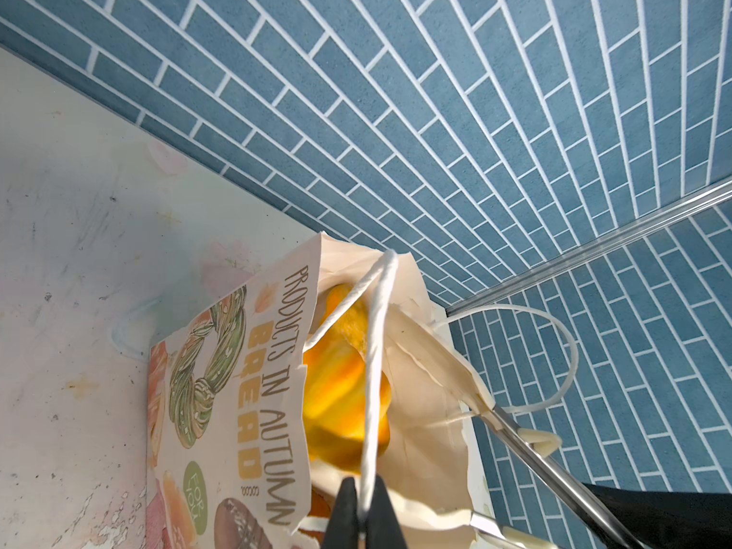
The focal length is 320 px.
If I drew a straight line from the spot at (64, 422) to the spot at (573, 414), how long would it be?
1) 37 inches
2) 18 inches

1

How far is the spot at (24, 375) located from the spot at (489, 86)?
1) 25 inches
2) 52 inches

1

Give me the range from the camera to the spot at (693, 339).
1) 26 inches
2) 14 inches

1

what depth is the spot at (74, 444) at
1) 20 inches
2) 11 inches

2

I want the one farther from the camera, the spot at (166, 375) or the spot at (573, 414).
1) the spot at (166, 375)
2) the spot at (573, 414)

2

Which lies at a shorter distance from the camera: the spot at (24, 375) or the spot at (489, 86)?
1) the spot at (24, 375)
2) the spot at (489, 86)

1

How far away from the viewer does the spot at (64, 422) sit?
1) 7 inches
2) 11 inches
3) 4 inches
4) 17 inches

2

